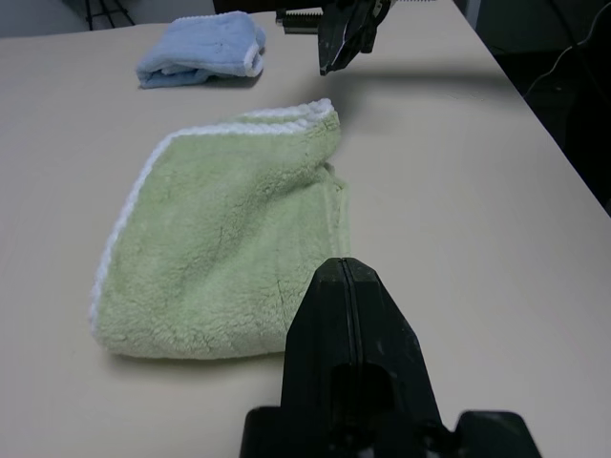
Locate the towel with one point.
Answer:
(225, 239)

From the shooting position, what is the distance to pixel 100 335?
0.193 meters

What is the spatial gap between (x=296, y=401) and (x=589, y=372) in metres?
0.198

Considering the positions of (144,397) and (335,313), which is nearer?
(335,313)

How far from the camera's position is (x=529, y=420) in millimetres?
181

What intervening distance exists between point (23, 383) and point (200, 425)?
0.388 feet

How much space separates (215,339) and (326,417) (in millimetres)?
135

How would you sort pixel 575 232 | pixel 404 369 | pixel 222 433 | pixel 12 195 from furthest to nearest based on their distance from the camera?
1. pixel 12 195
2. pixel 575 232
3. pixel 222 433
4. pixel 404 369

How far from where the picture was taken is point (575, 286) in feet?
0.755

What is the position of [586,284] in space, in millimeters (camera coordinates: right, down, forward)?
(175, 32, 231)

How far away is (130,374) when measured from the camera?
8.55 inches

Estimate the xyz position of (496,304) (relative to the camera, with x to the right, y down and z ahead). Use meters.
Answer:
(0.116, 0.044, 0.226)

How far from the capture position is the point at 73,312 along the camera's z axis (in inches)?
10.05

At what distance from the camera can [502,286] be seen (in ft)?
0.770

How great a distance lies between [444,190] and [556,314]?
0.123 meters

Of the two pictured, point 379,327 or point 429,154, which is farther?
point 429,154

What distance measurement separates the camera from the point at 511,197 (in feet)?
0.954

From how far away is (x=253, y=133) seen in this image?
10.06 inches

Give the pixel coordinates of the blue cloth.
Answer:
(202, 51)
